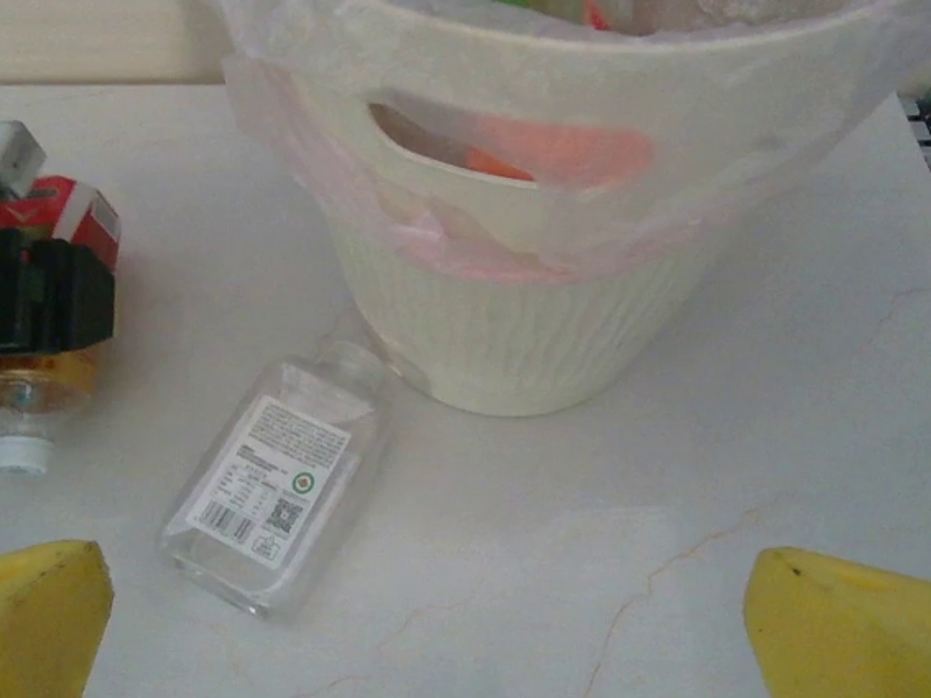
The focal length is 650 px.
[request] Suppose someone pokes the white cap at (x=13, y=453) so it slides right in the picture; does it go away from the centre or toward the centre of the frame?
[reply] toward the centre
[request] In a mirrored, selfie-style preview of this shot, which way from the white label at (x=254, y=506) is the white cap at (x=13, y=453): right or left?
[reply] right
